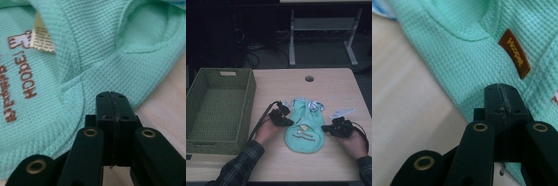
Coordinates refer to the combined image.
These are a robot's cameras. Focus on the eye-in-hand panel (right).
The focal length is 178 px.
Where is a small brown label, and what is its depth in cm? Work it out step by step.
Pixel: (515, 53)
Edges: (503, 34), (527, 72)
Apparent span = √((527 - 503)² + (72 - 34)²) = 45 px
Actual span ≈ 2.9 cm
Depth = focal length · actual span / apparent span = 178 · 2.9 / 45 = 11.5 cm
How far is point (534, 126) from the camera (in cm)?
6.9
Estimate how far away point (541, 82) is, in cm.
10.1
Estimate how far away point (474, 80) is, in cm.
9.7
